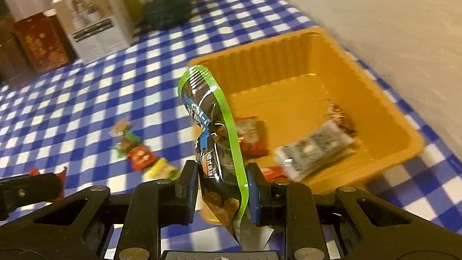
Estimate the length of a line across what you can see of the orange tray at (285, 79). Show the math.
Actual size ≈ 15.4 cm
Edges: (267, 143), (353, 60)
Size in pixels = sqrt((353 - 267)^2 + (143 - 60)^2) = 120 px
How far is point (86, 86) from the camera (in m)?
0.616
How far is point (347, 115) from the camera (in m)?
0.367
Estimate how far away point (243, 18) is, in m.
0.675
